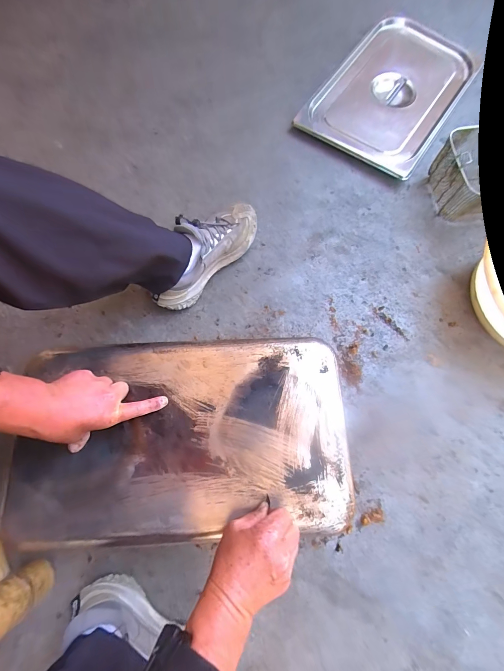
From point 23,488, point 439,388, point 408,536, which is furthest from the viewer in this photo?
point 439,388

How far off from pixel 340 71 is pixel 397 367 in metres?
0.815

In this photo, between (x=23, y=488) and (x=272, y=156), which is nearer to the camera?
(x=23, y=488)

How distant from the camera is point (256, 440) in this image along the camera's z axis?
1.426ft

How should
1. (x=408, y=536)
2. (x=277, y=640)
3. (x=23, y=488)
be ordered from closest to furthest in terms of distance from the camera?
(x=23, y=488), (x=277, y=640), (x=408, y=536)

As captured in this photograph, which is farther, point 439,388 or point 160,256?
point 439,388

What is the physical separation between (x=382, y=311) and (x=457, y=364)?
0.616 ft

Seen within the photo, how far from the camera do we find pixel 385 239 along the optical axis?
705 mm

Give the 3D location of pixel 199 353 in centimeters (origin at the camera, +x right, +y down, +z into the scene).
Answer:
(-8.4, 2.9, 47.1)

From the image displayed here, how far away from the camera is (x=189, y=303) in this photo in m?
0.656

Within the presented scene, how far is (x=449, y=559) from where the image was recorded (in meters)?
0.535

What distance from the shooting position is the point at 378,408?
61.1 centimetres

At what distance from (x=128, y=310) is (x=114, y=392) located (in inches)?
12.49

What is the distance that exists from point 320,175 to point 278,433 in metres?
0.663

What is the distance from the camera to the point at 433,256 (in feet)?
2.256

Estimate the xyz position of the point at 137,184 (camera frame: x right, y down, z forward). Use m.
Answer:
(-0.344, -0.455, 0.889)

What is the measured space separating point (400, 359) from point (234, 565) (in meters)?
0.499

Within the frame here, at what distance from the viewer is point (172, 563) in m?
0.530

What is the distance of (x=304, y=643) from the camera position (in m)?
0.494

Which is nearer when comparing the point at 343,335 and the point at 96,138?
the point at 343,335

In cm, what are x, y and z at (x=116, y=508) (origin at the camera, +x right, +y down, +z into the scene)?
(-18.7, 23.8, 40.6)

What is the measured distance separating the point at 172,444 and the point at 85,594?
0.297 m

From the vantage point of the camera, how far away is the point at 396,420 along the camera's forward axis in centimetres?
60.2
